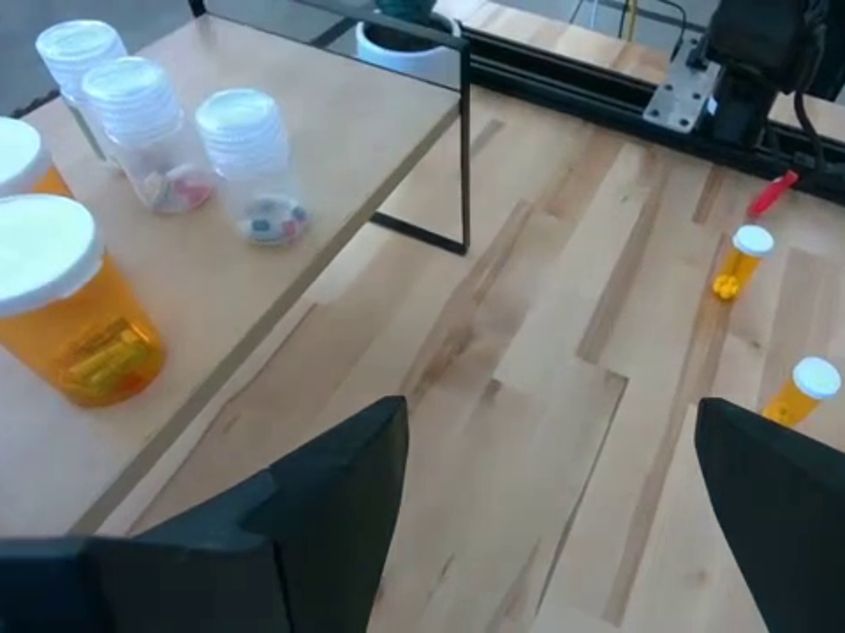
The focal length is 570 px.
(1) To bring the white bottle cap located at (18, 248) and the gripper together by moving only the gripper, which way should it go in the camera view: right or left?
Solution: left
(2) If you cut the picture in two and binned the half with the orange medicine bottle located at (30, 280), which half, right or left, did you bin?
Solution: left
